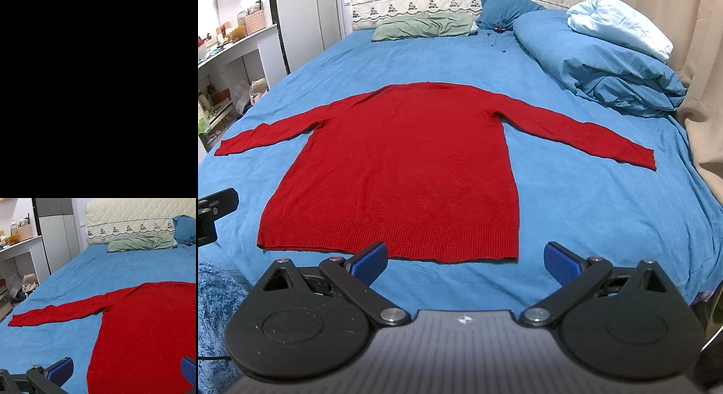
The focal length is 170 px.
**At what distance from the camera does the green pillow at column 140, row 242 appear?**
about 140.4 centimeters

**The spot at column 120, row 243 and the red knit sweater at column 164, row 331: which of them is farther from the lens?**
the spot at column 120, row 243

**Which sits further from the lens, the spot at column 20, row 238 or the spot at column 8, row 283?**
the spot at column 8, row 283

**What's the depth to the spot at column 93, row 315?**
about 55.5 centimeters

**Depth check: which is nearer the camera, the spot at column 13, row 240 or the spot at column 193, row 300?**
the spot at column 193, row 300

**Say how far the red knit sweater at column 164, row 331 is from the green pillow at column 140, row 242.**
about 117.2 centimeters

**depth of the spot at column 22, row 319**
about 60.8 centimeters

